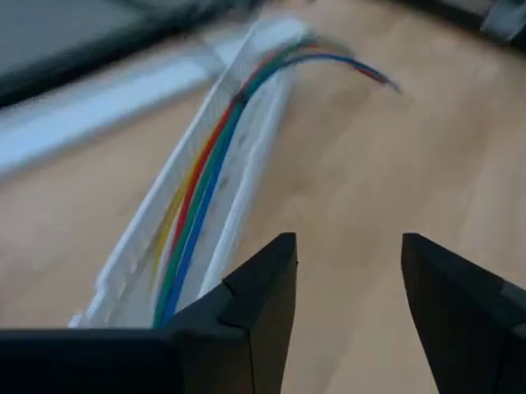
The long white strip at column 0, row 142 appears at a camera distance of 26.9cm.
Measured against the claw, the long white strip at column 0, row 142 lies left.
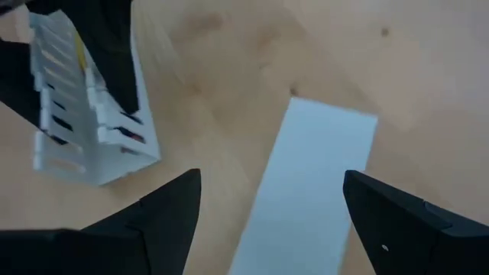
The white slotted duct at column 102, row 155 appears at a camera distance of 18.2cm.
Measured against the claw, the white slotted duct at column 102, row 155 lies left.
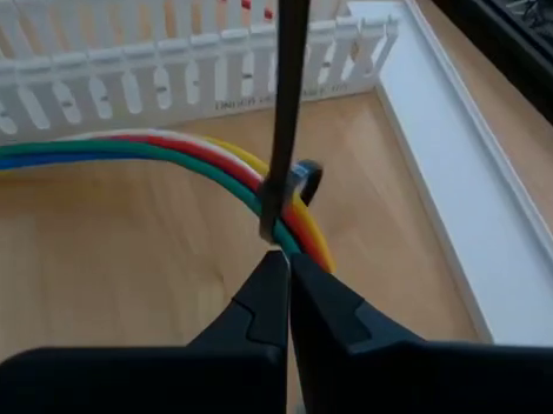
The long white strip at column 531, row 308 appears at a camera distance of 16.4cm.
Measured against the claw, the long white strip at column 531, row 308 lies right.
